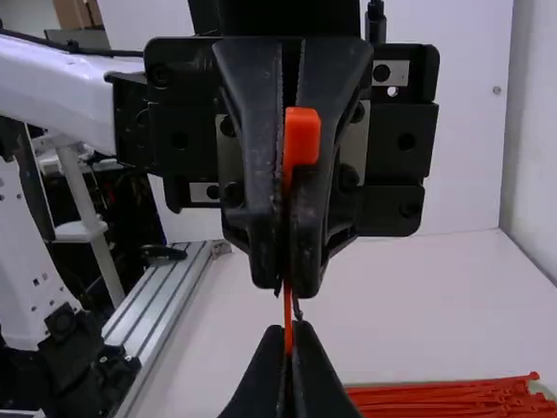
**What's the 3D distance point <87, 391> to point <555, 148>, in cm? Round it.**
79 cm

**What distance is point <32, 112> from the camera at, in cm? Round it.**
That's 26 cm.

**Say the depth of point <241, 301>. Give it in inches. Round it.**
29 in from the camera.

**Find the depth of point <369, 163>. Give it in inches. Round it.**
Close to 5 in.

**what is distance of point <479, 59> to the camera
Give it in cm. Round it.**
It's roughly 69 cm from the lens.

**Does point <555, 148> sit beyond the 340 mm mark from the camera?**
Yes

